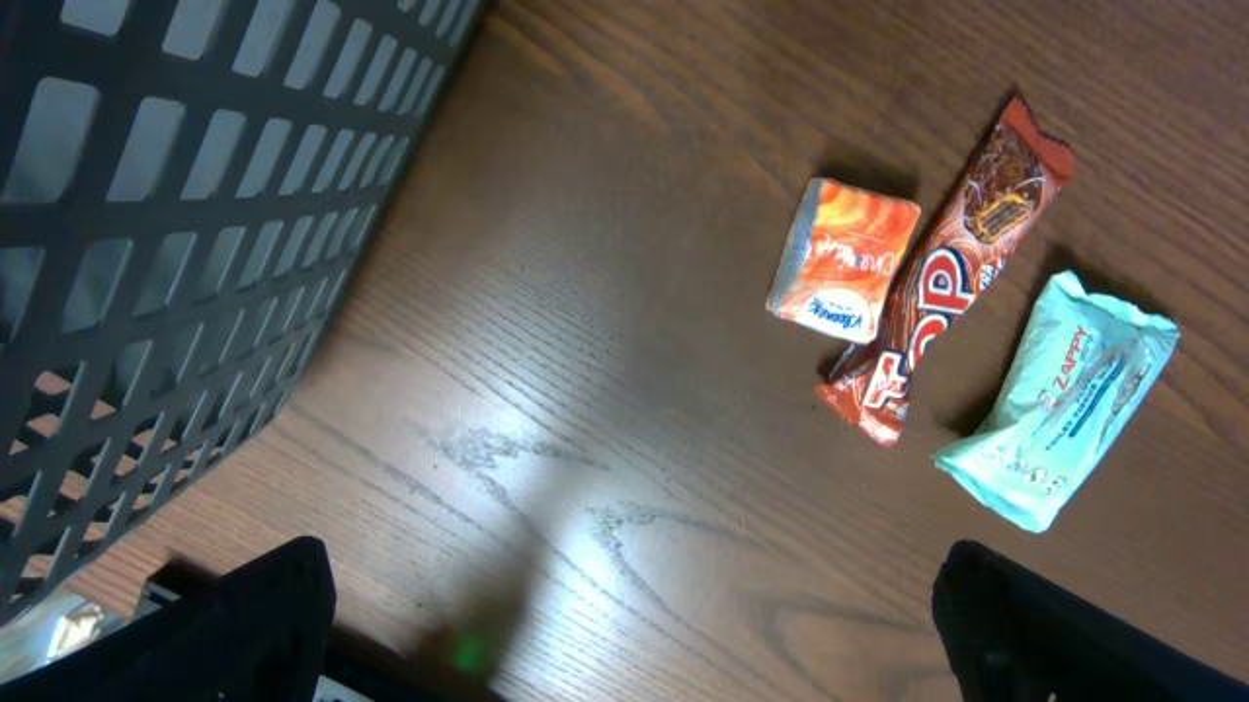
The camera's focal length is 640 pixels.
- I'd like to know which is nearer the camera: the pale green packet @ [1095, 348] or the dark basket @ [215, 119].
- the dark basket
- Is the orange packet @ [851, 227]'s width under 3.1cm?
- no
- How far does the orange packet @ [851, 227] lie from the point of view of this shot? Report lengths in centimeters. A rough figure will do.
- about 31cm
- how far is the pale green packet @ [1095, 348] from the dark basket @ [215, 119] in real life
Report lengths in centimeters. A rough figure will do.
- about 37cm
